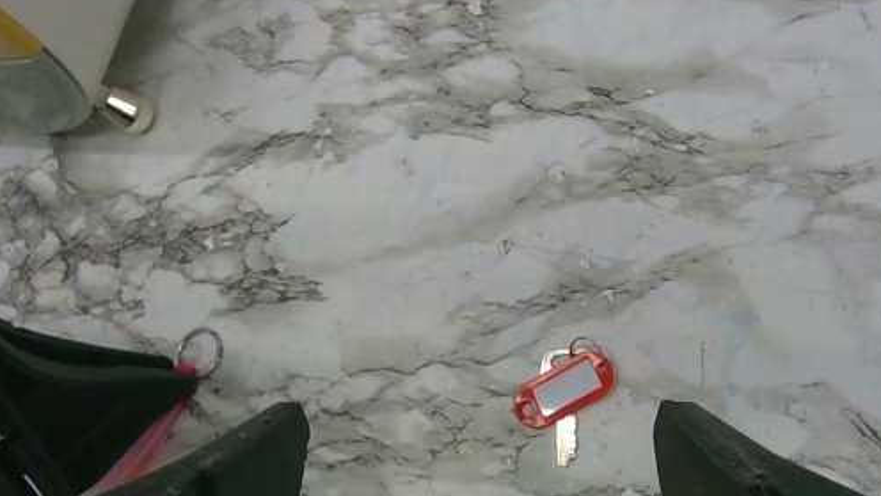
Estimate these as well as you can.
Q: What's the grasp width for the small red tag at x=562, y=392? [centimetres] Number only.
A: 2.2
Q: Length of the small red tag at x=562, y=392? [centimetres] Number only.
A: 4.9
